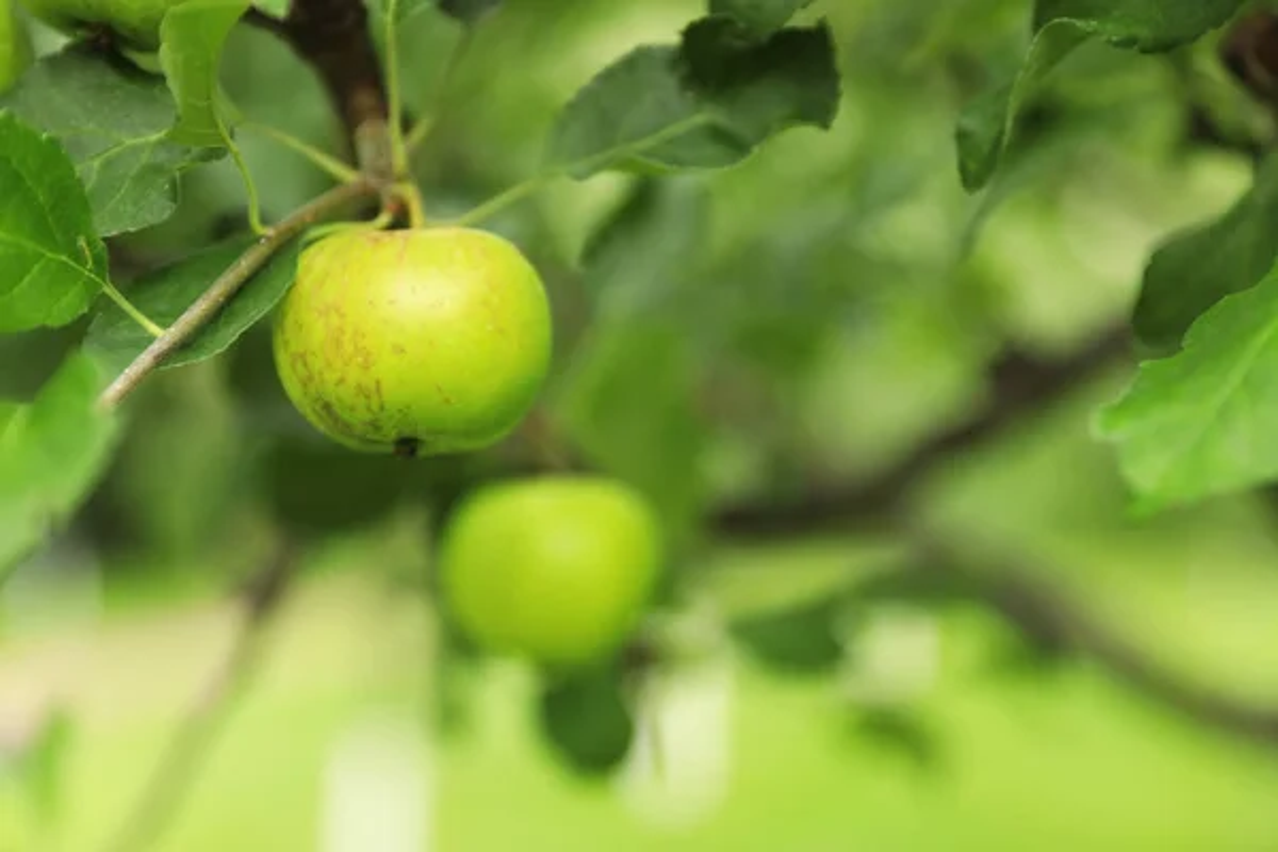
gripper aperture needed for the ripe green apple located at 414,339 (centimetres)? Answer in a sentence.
The width across the ripe green apple located at 414,339 works out to 6.4cm.
